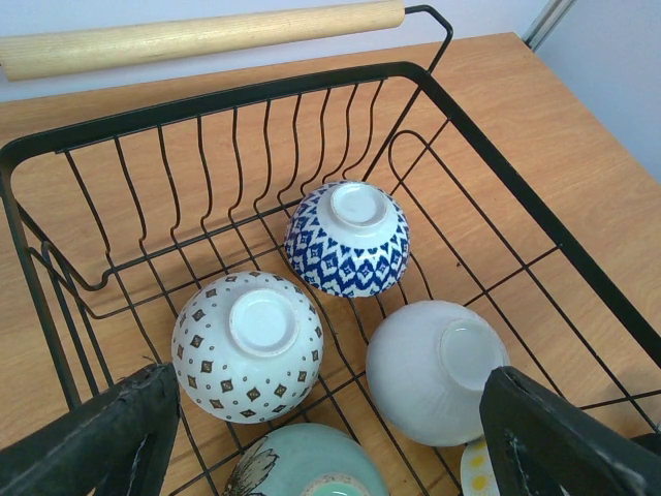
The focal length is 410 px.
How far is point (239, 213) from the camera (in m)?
0.403
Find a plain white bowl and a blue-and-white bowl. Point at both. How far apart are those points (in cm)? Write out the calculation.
Plain white bowl: at (435, 351), depth ≈ 29.6 cm
Blue-and-white bowl: at (347, 238), depth ≈ 32.3 cm
Gap in the image plane ≈ 10.5 cm
Depth gap = 32.3 − 29.6 = 2.7 cm
Straight-line distance = √(gap in the image plane² + depth gap²) = √(10.5² + 2.7²) = 10.8 cm
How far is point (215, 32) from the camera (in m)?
0.224
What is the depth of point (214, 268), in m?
0.369
